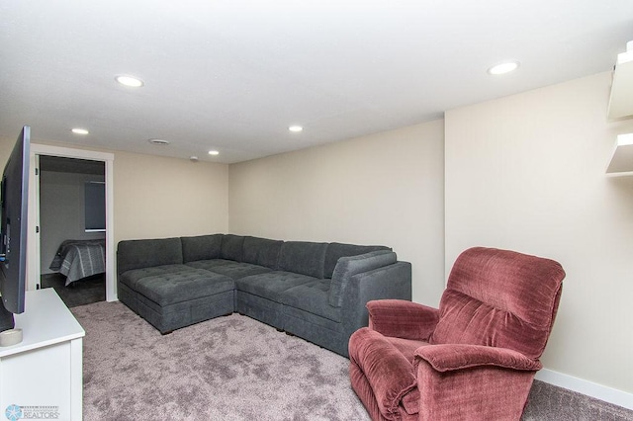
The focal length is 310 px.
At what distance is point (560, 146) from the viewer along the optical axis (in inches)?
86.0

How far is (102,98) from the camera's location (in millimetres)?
2400

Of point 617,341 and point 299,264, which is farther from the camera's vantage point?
point 299,264

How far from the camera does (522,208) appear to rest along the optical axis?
7.69 ft

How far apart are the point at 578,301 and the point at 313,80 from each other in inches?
94.4

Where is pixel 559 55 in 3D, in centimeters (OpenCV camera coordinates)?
(141, -90, 178)

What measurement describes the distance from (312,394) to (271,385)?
314 millimetres

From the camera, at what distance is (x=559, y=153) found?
219cm

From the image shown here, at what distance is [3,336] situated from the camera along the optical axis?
1.31 m

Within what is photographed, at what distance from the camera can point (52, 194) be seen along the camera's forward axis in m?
6.25

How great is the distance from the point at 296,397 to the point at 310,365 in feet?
1.50

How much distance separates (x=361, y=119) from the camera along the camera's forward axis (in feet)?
9.78

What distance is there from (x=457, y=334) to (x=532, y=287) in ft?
1.82

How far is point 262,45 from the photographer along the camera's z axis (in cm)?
165

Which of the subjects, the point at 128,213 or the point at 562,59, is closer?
the point at 562,59

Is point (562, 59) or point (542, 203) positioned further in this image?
point (542, 203)

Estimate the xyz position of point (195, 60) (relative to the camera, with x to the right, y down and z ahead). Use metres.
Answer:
(-0.72, -0.89, 1.81)

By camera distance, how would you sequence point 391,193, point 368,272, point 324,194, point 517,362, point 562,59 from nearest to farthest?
1. point 517,362
2. point 562,59
3. point 368,272
4. point 391,193
5. point 324,194

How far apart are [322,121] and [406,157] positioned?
98 centimetres

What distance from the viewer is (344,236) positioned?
391 cm

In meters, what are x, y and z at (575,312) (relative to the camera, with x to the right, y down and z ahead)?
(1.81, 0.72, 2.15)

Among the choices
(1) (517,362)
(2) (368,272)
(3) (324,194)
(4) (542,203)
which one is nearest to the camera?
(1) (517,362)

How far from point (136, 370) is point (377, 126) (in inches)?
123
